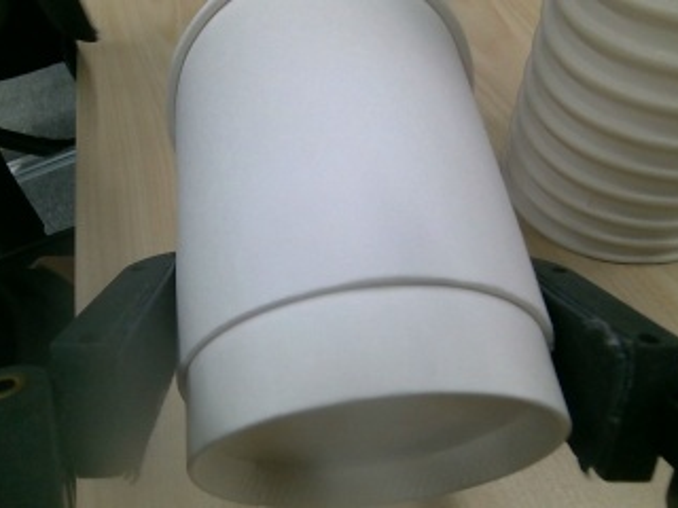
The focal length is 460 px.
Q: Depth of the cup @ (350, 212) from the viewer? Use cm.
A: The camera is 6.0 cm from the cup @ (350, 212).
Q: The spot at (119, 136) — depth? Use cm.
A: Estimated at 26.2 cm.
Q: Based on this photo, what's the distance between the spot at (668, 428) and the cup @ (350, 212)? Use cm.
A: Around 5.1 cm, point to point.
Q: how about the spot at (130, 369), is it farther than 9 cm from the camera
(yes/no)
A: No.
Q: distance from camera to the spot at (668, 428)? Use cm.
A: Its depth is about 6.5 cm.
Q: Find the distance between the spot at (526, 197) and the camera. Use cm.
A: Around 18.9 cm.
